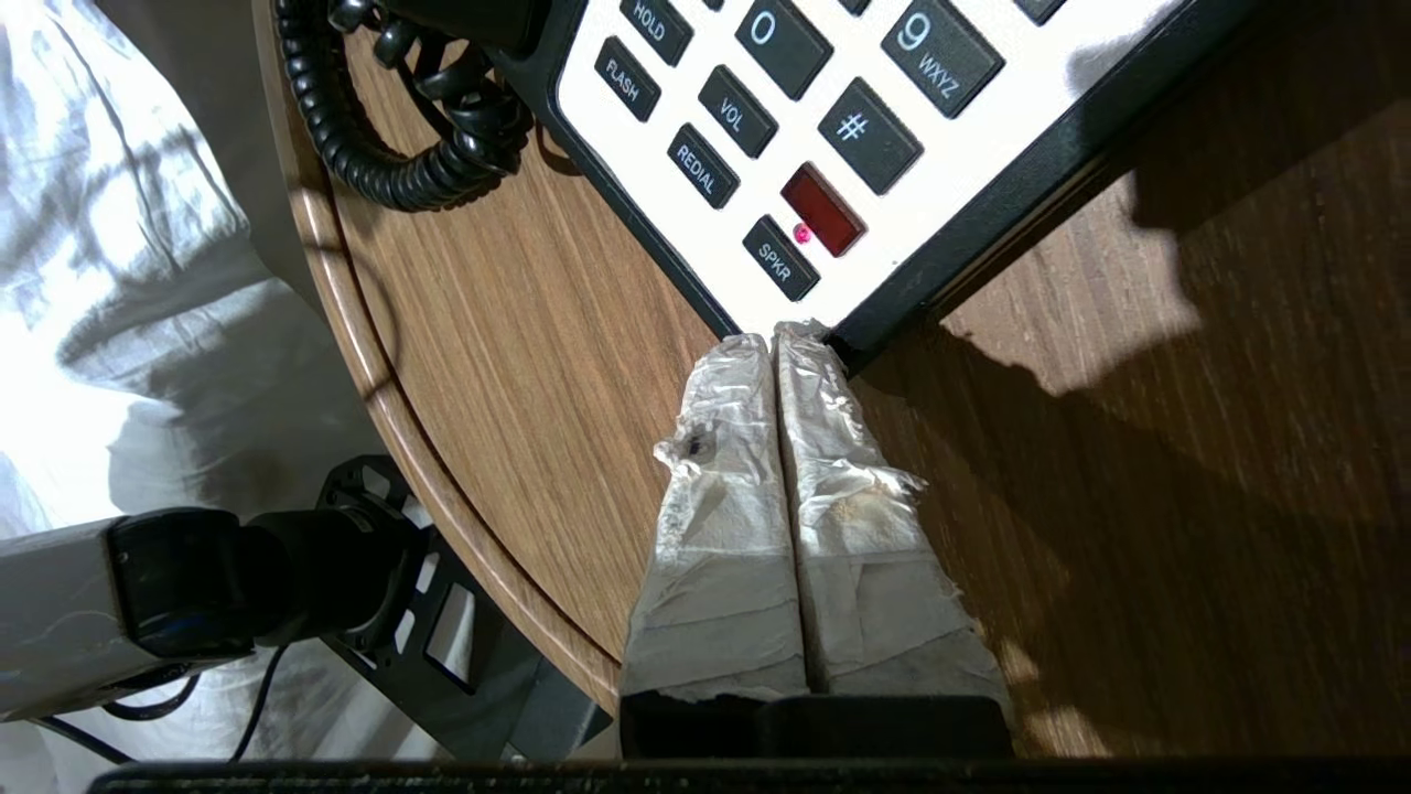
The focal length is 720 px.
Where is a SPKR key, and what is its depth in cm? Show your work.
Position in the image: (782, 256)
Endpoints: (754, 227), (807, 292)
Size in pixels = sqrt((807 - 754)**2 + (292 - 227)**2) = 84 px
Physical size ~ 1.5 cm
Depth = focal length * physical size / size in pixels = 720 * 1.5 / 84 = 12.9 cm
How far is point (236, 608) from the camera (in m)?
0.40
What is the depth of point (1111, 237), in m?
0.12
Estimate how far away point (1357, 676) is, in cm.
12.6
